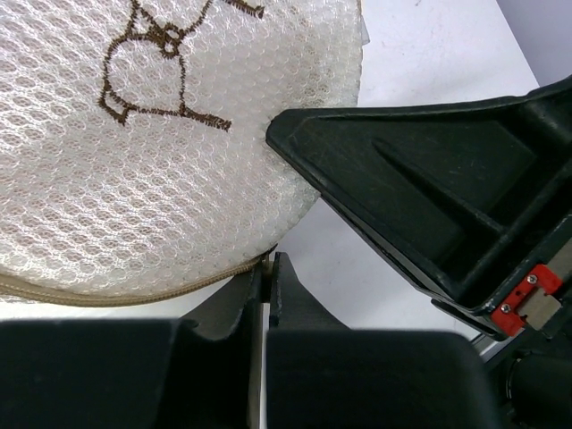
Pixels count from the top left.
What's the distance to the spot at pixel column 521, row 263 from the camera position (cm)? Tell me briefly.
The z-distance from the camera to the spot at pixel column 521, row 263 is 8.9cm.
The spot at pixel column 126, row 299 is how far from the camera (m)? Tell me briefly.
Along the camera's viewing axis, the spot at pixel column 126, row 299 is 0.106m out.
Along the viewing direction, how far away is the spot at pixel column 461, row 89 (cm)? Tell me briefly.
Measured from the camera, the spot at pixel column 461, row 89 is 37.9cm away.
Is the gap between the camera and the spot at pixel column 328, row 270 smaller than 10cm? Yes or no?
no
